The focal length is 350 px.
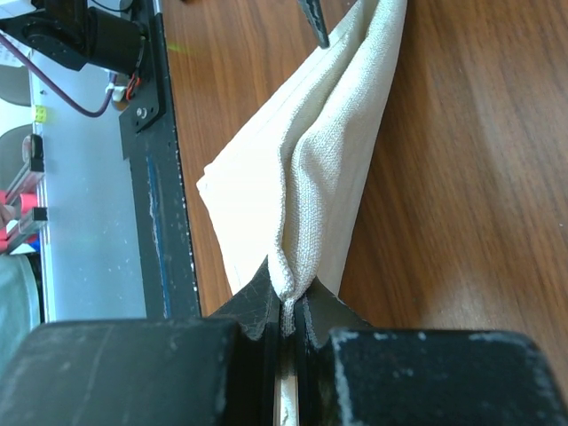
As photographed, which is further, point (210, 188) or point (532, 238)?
point (210, 188)

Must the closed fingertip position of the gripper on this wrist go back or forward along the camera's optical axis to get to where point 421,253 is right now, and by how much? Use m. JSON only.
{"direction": "forward", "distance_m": 0.064}

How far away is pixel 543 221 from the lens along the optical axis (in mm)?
173

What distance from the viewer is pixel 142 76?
434 mm

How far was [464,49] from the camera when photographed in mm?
197

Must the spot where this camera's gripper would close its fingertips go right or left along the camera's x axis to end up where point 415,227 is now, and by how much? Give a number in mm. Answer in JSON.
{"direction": "right", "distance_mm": 79}

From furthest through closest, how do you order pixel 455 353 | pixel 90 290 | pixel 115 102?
pixel 90 290
pixel 115 102
pixel 455 353

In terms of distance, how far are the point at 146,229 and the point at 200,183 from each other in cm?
12.4

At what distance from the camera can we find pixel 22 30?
339 millimetres

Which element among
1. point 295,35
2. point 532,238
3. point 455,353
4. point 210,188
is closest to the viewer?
point 455,353

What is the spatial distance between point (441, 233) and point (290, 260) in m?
0.13

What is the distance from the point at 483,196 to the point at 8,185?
4.009 ft

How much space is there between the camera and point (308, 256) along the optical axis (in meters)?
0.11

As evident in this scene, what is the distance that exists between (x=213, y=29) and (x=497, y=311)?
35.3 cm

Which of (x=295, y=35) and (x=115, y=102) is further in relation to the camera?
(x=115, y=102)

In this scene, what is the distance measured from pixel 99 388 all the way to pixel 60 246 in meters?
0.77

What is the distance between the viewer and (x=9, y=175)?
1.00 m

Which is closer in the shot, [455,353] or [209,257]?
[455,353]

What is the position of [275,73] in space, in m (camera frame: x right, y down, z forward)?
(-0.013, -0.124, 0.296)

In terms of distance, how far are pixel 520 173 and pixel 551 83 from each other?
0.04 m

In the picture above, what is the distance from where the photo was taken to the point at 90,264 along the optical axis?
56.3 cm

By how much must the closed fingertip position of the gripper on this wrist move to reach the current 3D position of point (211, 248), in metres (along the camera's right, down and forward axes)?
(-0.080, 0.012, 0.208)

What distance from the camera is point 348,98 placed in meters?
0.15

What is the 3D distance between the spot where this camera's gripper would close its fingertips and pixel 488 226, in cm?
11.7

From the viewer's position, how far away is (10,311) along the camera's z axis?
891mm

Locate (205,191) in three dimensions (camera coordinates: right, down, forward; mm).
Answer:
(-88, -28, 358)

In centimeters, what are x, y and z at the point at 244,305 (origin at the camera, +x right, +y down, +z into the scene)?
(-1.2, 2.2, 8.9)
